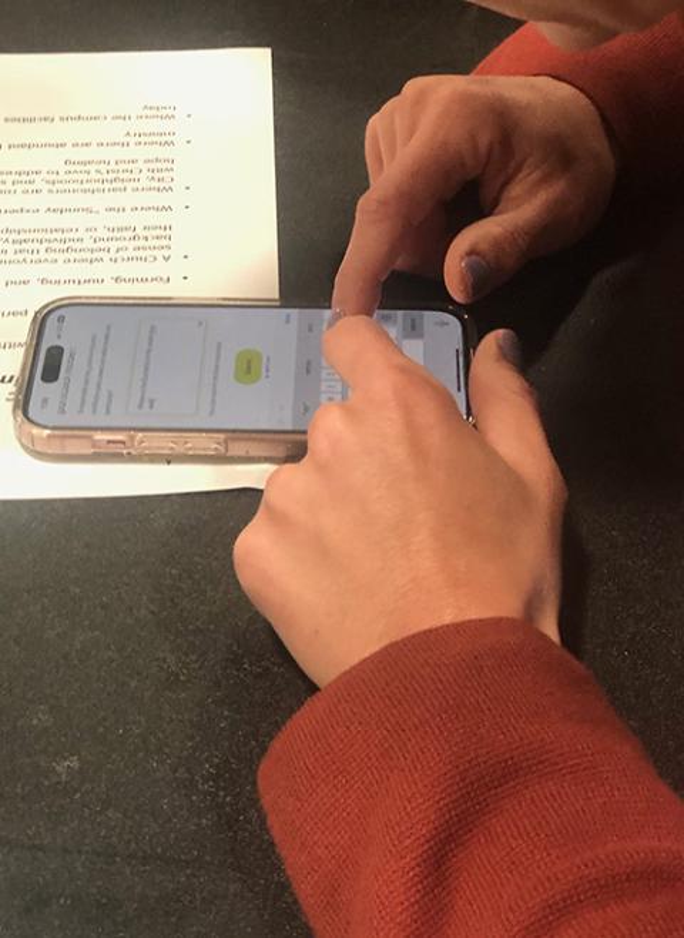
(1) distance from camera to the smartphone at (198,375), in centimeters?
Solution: 50.8
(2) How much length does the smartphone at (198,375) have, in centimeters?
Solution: 15.0
